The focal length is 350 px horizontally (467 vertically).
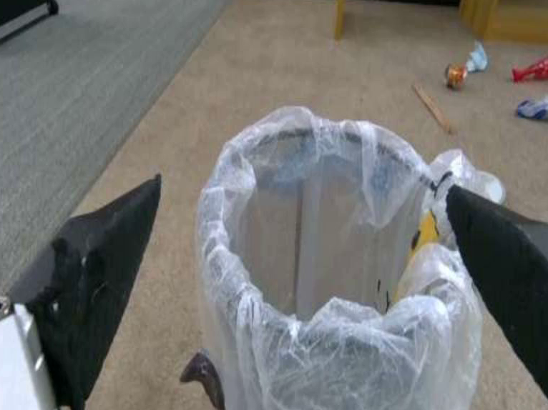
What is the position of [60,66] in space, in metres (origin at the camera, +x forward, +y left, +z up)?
(1.229, 0.752, 0.367)

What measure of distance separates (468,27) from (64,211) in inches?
69.37

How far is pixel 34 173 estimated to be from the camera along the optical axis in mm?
815

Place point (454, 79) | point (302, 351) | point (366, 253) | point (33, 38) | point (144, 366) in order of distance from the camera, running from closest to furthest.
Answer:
point (302, 351)
point (366, 253)
point (144, 366)
point (454, 79)
point (33, 38)

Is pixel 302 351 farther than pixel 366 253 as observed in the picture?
No

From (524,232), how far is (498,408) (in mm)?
493

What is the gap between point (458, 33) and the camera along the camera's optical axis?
155.7 cm

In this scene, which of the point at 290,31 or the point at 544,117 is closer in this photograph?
the point at 544,117

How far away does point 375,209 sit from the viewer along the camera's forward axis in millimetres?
371

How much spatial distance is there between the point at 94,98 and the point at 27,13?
28.56 inches

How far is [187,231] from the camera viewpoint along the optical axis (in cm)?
68.7

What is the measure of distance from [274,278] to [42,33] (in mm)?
1539

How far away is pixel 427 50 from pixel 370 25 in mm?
314

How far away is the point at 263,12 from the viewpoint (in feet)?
5.630

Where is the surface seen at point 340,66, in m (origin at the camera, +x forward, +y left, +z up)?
(1.264, -0.248, 0.378)

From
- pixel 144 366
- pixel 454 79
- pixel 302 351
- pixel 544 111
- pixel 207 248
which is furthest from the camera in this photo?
pixel 454 79

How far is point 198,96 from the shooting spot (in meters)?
1.079

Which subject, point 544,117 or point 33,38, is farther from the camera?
point 33,38

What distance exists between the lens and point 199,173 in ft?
2.660

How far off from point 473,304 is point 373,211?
0.144 m

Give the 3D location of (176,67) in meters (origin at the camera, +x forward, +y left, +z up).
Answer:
(1.247, 0.345, 0.369)

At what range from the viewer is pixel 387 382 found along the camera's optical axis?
8.39 inches

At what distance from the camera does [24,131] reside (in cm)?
93.2
